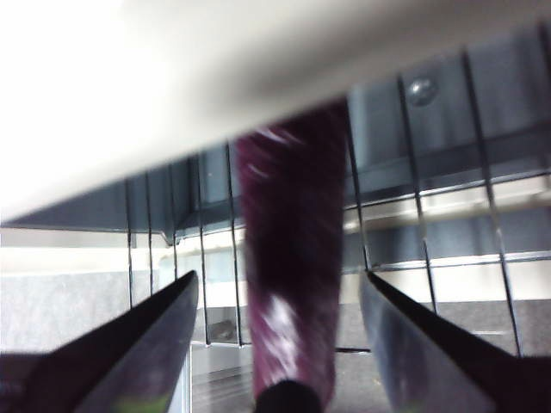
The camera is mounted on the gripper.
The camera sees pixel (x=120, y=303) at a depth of 38.6 cm.
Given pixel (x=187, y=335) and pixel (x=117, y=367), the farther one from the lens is pixel (x=187, y=335).
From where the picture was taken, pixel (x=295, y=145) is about 12.1 cm away.
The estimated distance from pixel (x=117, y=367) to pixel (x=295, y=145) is 7.6 cm.
